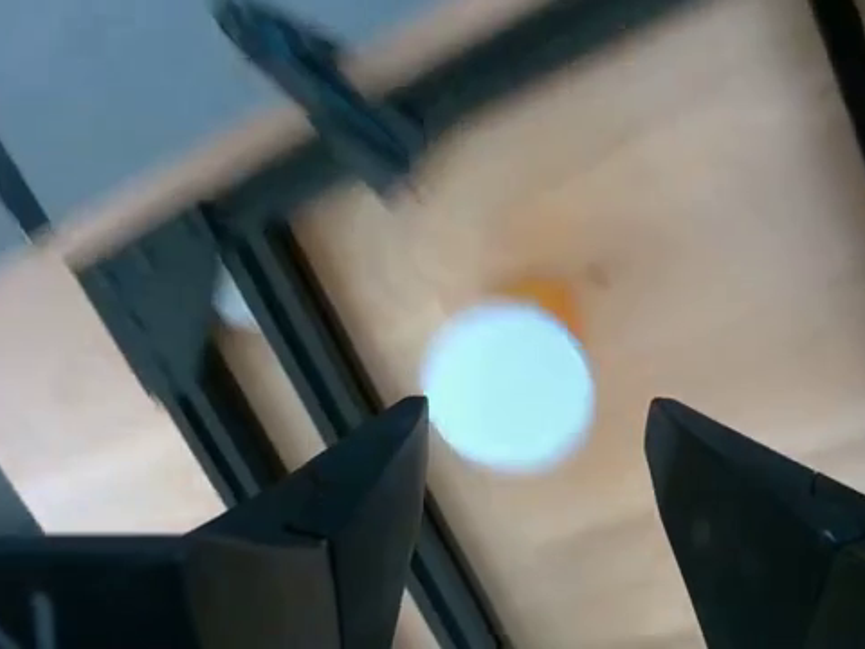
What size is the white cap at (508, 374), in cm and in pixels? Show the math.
Actual size ~ 4.6 cm
Opposite edges: (508, 301), (508, 471)
Apparent size = 471 - 301 = 170 px
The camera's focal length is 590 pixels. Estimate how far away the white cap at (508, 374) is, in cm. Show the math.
Distance from the camera = focal length * actual size / apparent size = 590 * 4.6 / 170 = 16.0 cm
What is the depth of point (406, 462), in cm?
8.5
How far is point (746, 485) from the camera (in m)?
0.071
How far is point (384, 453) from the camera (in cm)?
8.1
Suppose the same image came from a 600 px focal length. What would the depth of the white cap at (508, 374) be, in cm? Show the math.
Distance from the camera = focal length * actual size / apparent size = 600 * 4.6 / 170 = 16.2 cm
